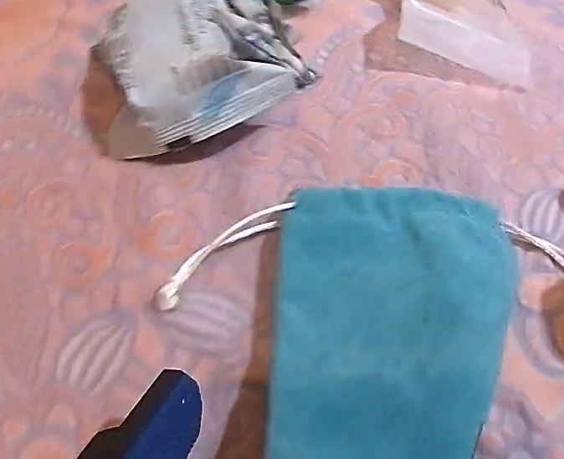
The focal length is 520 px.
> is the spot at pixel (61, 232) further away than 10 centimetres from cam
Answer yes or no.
Yes.
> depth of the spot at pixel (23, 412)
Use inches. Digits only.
6.2
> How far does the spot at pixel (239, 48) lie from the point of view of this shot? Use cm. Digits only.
20.4
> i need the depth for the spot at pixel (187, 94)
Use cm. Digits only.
19.6
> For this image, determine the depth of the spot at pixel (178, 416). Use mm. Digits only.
107
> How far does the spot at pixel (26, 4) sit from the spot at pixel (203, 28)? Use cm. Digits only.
18.0
